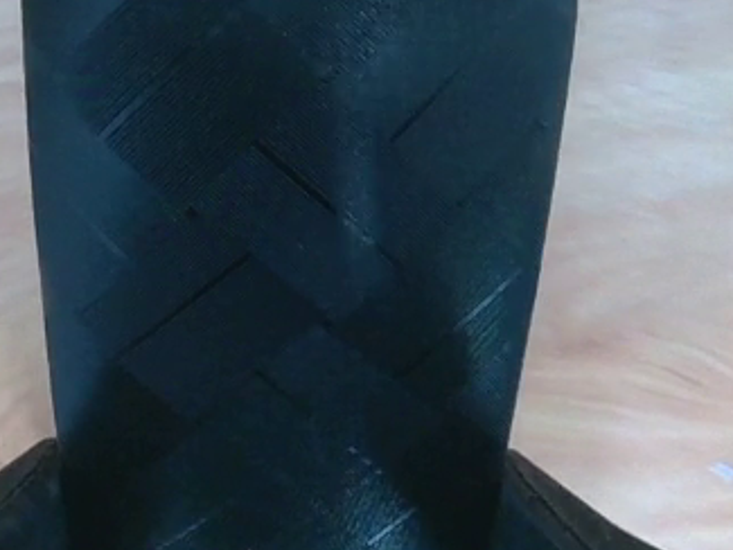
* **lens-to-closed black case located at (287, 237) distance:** 10.8 cm.
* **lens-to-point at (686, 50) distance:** 15.0 cm.
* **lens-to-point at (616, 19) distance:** 14.7 cm.
